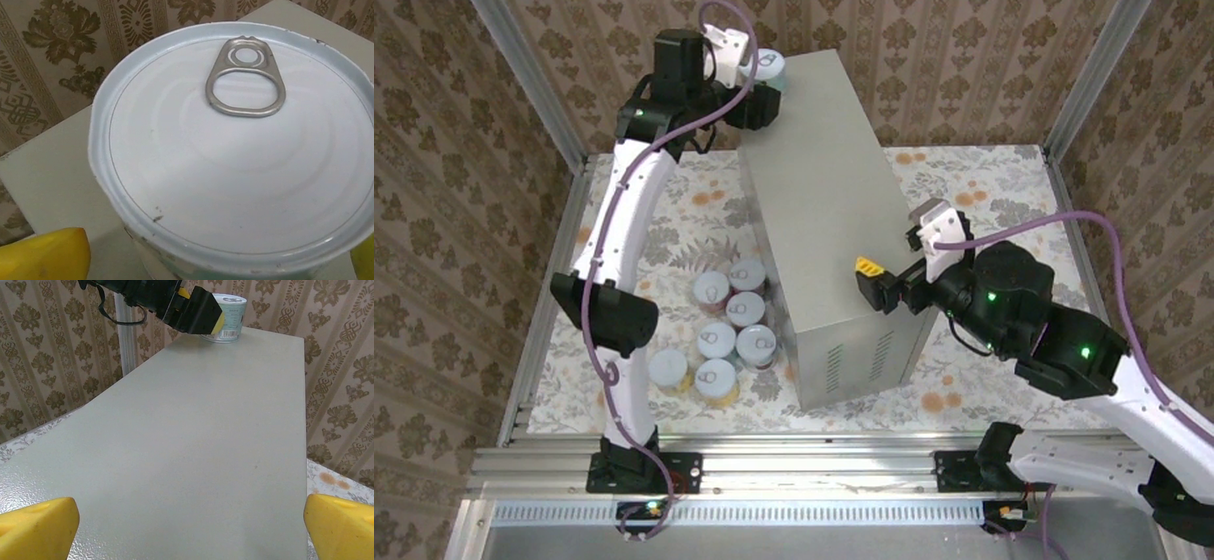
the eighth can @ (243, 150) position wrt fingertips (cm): right: 0, up: 4, back: 1
